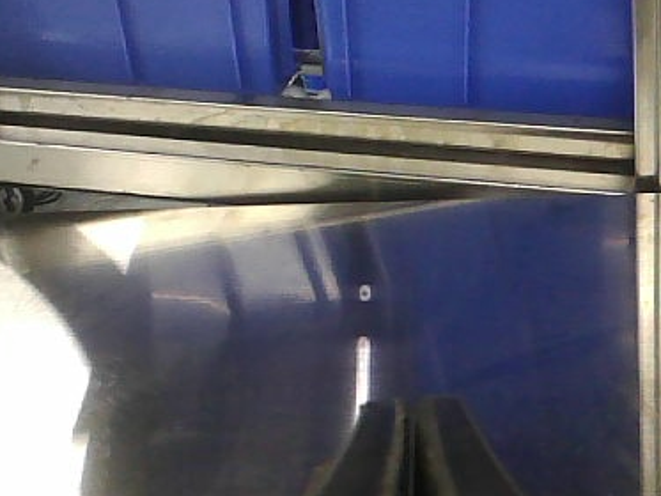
* **pixel (369, 360) z distance from camera:** 52.7 centimeters
* **lens-to-pixel (349, 406) distance:** 49.6 centimeters
* **spatial distance pixel (369, 360) to pixel (139, 468):** 14.2 centimeters
* **pixel (433, 94) depth estimate:** 73.2 centimeters
* **estimated depth of pixel (139, 468):** 48.8 centimeters
* **depth to pixel (475, 390):** 48.6 centimeters
* **farther of pixel (155, 209) and pixel (287, 302):** pixel (155, 209)
